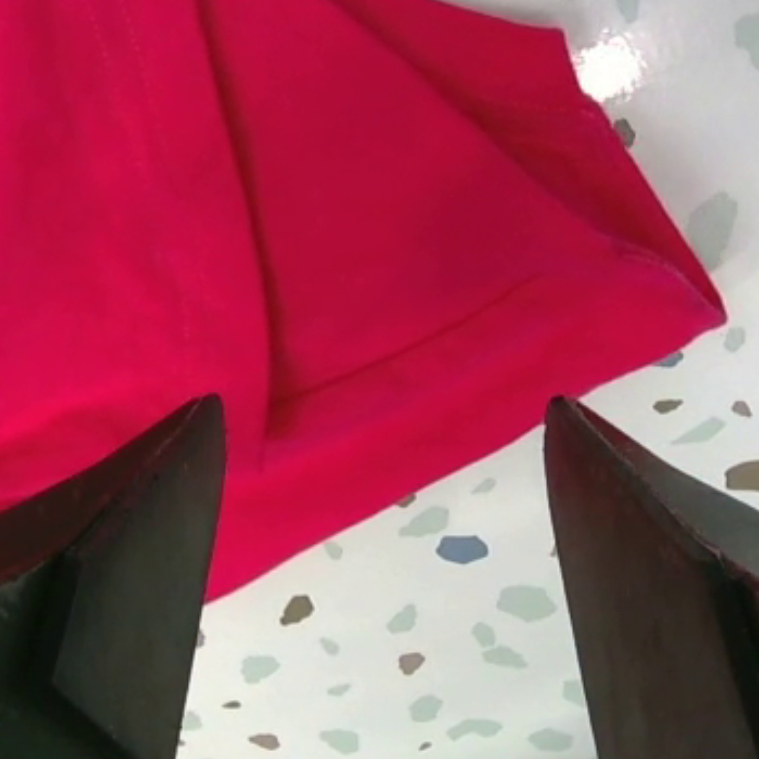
Q1. How far ahead, along the approach direction, is the cloth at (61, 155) from the gripper fingers?
A1. Along the gripper's pointing direction, the cloth lies ahead of the fingertips by 79 millimeters.

Q2. State whether the cloth appears left or right of the gripper.
A2. Relative to the gripper, the cloth is on the left.

